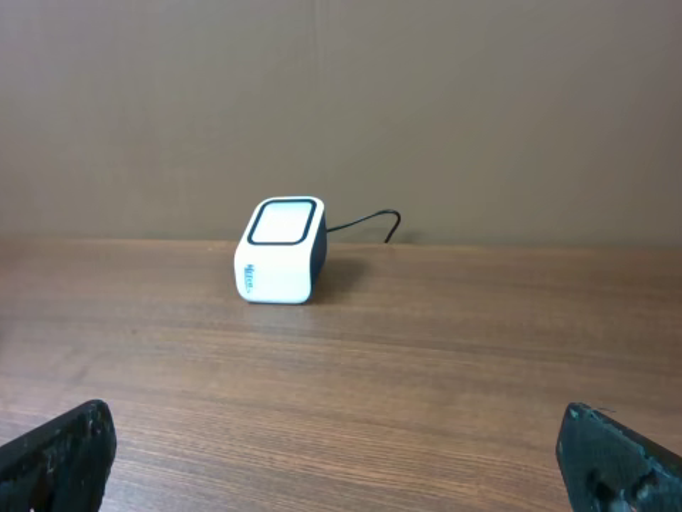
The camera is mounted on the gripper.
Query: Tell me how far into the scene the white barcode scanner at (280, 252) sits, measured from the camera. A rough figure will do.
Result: It's roughly 51 centimeters from the lens.
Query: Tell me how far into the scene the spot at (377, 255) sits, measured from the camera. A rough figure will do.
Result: It's roughly 62 centimeters from the lens.
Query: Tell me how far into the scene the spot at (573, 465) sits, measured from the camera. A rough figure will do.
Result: It's roughly 9 centimeters from the lens.
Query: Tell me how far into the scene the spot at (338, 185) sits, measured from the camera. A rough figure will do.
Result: It's roughly 65 centimeters from the lens.
